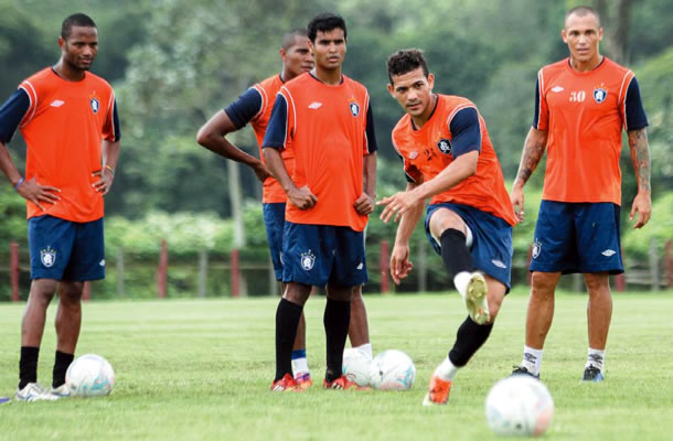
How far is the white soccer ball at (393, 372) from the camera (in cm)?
1654.7
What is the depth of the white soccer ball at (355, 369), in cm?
1715.6
